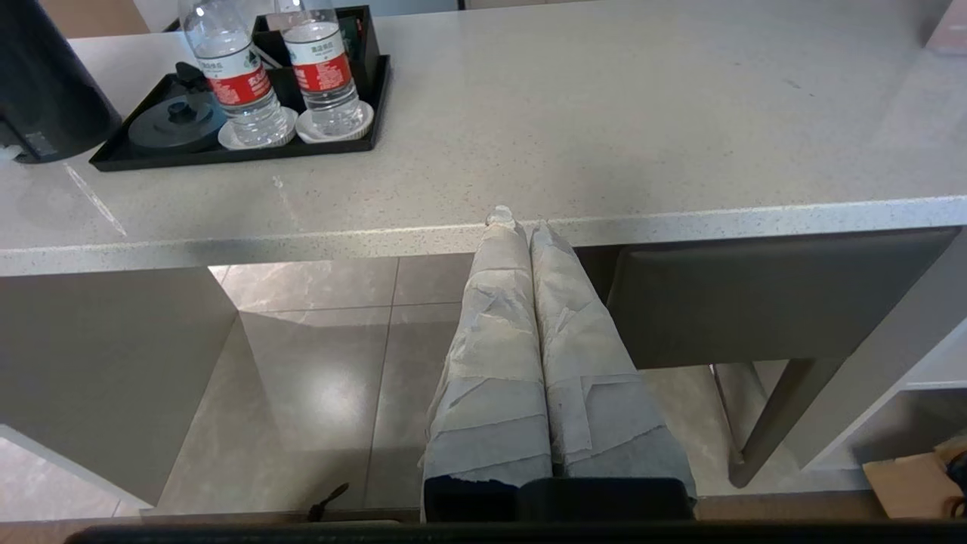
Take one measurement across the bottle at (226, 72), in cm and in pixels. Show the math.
True span ≈ 6.0 cm
Edges: (208, 79), (260, 60)
Span in the image = sqrt((260 - 208)^2 + (79 - 60)^2) = 55 px
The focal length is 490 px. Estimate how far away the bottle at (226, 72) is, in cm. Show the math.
Depth = focal length * true span / span in the image = 490 * 6.0 / 55 = 53.5 cm
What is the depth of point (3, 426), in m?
0.828
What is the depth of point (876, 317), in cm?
66.5
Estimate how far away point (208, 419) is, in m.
1.257
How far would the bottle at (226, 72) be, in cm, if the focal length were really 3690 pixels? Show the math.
Depth = focal length * true span / span in the image = 3690 * 6.0 / 55 = 402.5 cm
